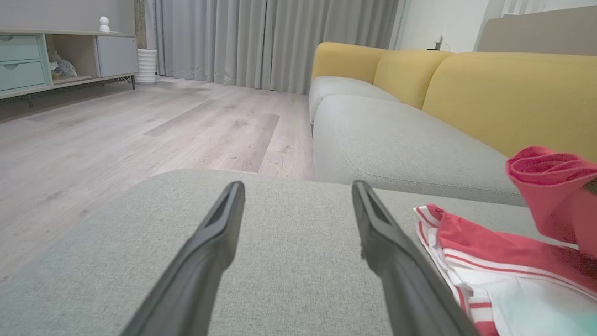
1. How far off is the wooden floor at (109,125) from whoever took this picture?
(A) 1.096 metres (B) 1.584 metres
B
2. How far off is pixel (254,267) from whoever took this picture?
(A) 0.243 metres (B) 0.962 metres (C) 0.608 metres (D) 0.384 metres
A
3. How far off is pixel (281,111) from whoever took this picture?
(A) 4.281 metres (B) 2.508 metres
B
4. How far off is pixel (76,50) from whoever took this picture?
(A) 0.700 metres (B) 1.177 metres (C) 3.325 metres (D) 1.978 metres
D
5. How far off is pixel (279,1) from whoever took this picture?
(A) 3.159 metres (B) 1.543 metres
A
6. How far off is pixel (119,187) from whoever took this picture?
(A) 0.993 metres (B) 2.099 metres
A
